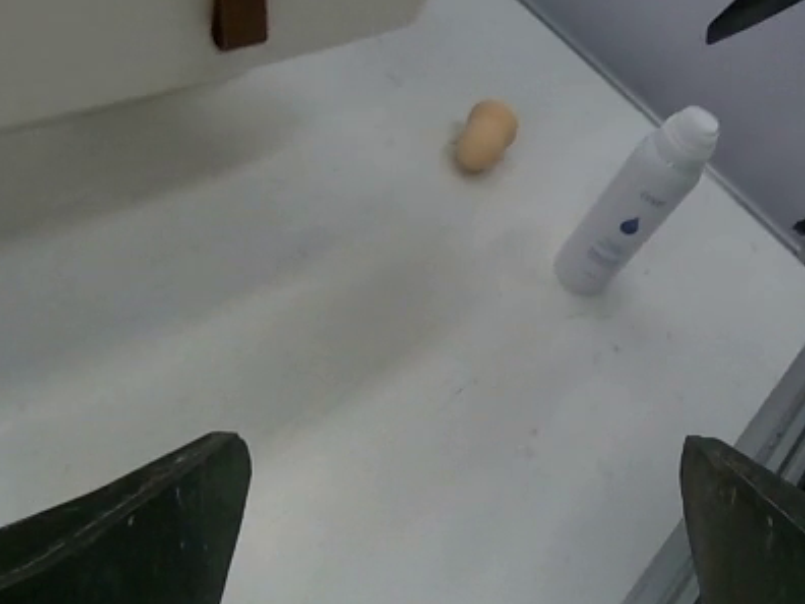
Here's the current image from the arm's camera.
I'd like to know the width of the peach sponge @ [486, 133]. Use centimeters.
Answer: 3.6
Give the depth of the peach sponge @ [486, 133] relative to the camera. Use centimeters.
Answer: 56.5
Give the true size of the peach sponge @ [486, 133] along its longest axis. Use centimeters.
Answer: 5.6
